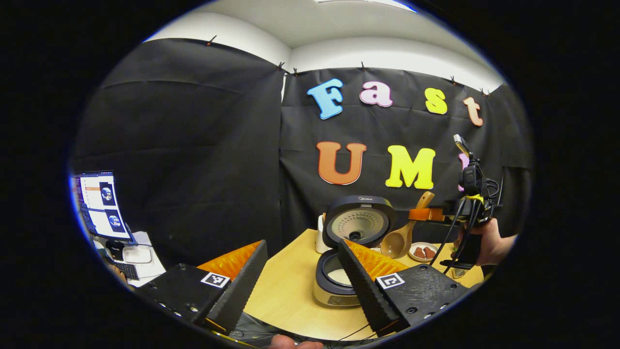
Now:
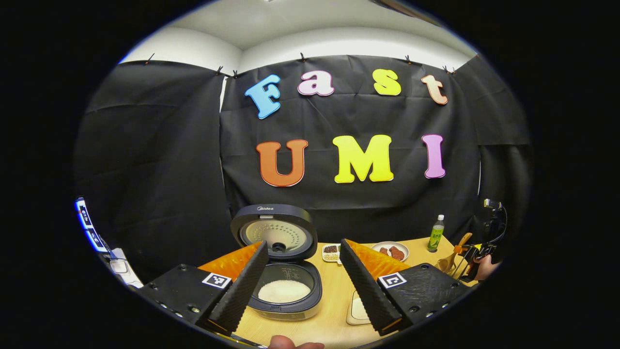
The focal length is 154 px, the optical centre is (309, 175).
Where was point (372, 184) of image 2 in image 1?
[415, 190]
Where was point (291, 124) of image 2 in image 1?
[351, 128]
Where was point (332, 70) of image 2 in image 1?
[390, 83]
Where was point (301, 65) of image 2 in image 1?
[362, 73]
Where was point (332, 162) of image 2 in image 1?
[384, 167]
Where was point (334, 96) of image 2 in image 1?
[392, 108]
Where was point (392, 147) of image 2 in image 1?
[435, 160]
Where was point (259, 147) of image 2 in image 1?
[320, 145]
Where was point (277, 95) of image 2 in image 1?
[340, 99]
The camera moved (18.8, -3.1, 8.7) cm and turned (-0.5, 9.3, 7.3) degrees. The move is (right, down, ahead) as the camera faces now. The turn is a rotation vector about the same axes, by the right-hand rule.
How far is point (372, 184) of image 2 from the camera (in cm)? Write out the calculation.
In image 1: (415, 190)
Lens distortion: too large to triangulate
Depth by eye ≈ 80.3 cm
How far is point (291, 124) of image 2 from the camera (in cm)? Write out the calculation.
In image 1: (351, 128)
Lens distortion: too large to triangulate
Depth by eye ≈ 87.9 cm
